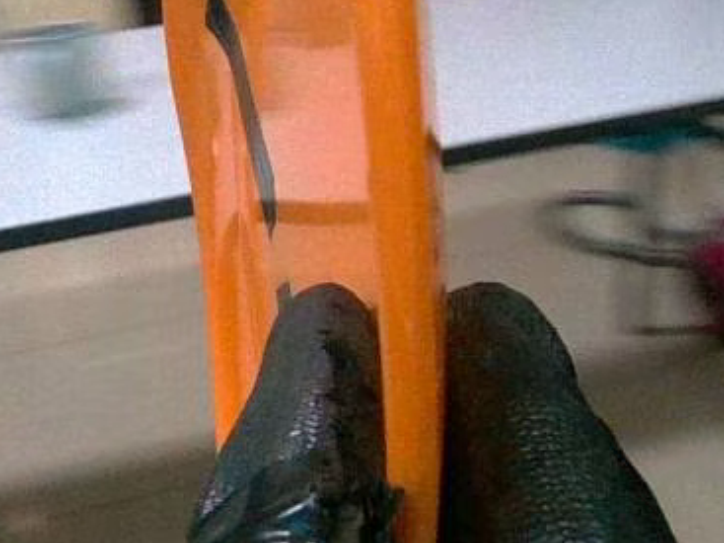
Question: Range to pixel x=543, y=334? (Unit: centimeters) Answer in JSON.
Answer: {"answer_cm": 8.1}

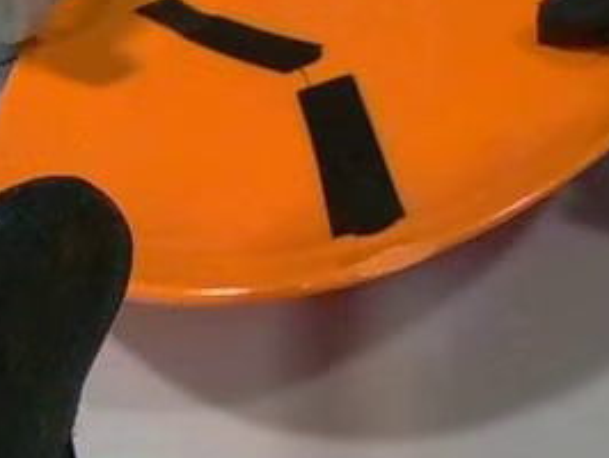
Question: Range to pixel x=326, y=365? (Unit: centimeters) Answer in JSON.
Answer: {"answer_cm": 21.8}

